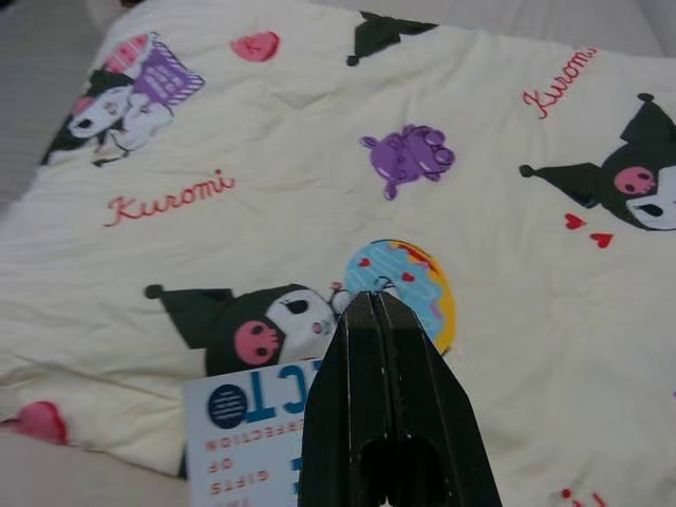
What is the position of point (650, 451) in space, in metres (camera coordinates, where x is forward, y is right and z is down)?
(0.343, 0.239, 0.152)

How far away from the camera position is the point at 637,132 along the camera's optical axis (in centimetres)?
52.9

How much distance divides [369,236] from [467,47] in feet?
1.105

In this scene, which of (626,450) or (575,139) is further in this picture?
(575,139)

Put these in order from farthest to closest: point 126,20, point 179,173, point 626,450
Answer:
point 126,20, point 179,173, point 626,450

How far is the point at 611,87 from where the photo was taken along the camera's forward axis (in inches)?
22.18

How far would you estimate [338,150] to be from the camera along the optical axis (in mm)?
530

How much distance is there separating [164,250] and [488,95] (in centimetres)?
44.3

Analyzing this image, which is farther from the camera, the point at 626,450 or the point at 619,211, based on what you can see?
the point at 619,211

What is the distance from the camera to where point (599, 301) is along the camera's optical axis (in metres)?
0.427

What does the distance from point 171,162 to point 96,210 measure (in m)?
0.100

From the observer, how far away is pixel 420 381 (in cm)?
7.6

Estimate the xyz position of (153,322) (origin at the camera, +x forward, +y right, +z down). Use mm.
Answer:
(403, -175, 63)

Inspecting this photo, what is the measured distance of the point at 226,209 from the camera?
482 mm

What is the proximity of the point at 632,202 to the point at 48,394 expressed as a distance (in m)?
0.619

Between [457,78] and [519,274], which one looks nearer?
[519,274]

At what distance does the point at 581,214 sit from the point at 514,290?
0.132 metres

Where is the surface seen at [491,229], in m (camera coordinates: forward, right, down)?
(0.476, 0.163, -0.027)

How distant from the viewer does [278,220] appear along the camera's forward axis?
47.6cm

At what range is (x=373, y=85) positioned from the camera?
578 mm

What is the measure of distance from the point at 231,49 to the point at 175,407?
48.6cm

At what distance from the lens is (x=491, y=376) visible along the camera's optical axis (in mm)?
389

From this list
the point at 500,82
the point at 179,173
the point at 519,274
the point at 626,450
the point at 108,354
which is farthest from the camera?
the point at 500,82
